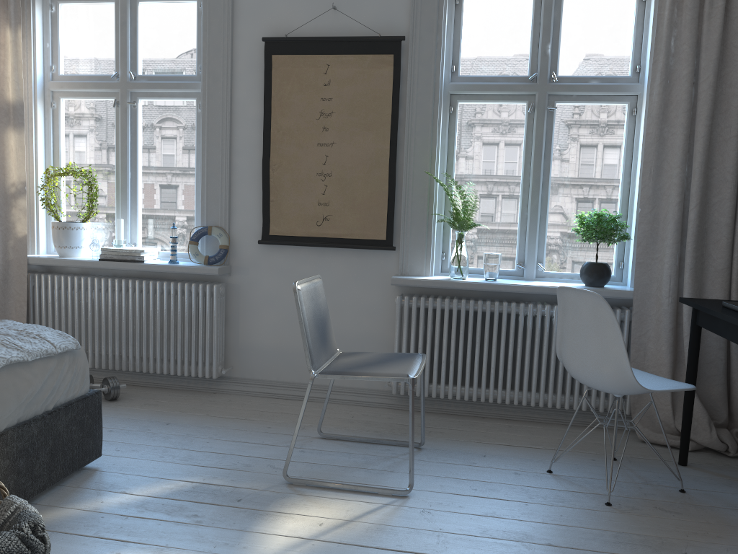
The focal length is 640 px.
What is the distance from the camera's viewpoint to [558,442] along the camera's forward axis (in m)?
3.14

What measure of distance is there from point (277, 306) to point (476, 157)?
1.41 m

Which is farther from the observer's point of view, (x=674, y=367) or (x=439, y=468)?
(x=674, y=367)

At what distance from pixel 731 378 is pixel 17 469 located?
10.0 feet

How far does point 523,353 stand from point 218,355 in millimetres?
1721

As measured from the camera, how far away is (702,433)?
10.0 feet

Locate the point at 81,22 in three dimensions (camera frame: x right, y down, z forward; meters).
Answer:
(-1.74, -1.61, 3.86)

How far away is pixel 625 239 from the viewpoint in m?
3.25

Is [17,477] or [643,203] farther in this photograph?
[643,203]

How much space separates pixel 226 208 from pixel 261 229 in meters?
0.24

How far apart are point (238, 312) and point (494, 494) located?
6.18ft

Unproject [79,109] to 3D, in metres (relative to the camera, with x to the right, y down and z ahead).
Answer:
(-1.78, -1.10, 3.92)

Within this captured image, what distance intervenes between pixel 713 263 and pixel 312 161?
6.87ft

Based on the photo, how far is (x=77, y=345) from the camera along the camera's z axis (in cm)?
245

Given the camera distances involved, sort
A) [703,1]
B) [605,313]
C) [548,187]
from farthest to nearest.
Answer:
[548,187], [703,1], [605,313]

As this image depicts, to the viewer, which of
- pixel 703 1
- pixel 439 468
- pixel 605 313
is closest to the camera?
pixel 605 313

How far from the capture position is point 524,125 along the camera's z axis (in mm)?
3481

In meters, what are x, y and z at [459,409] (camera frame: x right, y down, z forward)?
(0.50, 0.67, 3.53)

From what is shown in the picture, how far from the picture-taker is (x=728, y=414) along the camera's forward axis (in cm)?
312

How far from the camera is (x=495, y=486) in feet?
8.49

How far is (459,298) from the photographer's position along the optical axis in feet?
11.5

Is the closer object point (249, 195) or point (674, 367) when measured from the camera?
point (674, 367)

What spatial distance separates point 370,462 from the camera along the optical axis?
278cm
